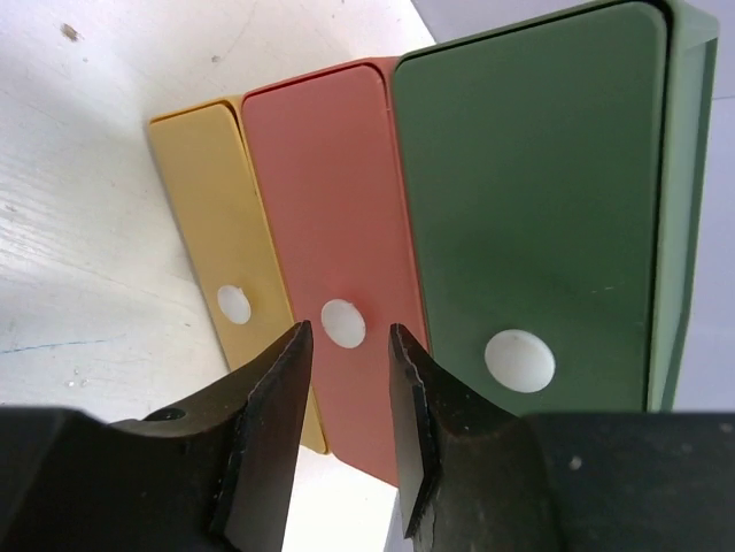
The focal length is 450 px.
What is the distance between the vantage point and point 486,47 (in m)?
0.113

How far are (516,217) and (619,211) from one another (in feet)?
0.086

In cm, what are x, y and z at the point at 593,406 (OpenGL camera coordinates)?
(6.9, -3.8, -13.6)

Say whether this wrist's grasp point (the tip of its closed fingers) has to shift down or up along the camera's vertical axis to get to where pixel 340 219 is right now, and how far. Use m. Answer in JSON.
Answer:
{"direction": "up", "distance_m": 0.040}

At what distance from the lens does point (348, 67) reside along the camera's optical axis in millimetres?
140

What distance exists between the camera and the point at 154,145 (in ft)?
0.726

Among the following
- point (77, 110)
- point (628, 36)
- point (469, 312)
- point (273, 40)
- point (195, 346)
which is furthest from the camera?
point (273, 40)

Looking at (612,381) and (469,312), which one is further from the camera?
(469,312)

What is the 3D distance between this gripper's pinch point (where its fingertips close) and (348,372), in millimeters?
64

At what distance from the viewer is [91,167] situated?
20.5 centimetres

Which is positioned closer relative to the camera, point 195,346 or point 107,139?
point 107,139

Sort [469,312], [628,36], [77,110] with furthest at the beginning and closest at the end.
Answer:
[77,110], [469,312], [628,36]

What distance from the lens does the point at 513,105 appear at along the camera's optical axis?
0.114 metres

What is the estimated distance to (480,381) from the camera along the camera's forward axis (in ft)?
0.522

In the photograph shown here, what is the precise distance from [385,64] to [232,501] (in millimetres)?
121

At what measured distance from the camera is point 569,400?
140 millimetres

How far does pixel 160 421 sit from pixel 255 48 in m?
0.262

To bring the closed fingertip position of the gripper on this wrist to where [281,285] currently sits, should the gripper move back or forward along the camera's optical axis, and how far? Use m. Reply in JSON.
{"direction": "forward", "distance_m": 0.060}

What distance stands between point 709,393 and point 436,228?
397mm

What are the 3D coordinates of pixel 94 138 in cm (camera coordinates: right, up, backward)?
(-12.6, 6.6, -20.5)

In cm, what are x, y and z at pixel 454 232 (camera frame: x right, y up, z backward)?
(2.7, 1.6, -14.1)

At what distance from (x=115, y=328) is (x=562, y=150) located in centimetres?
21.3

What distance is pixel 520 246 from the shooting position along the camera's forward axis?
0.129 metres

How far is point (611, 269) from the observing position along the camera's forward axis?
117mm

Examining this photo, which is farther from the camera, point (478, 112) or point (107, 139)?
point (107, 139)

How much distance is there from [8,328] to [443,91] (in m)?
0.196

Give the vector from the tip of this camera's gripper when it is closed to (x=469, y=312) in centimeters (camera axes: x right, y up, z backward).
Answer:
(4.0, 0.7, -0.1)
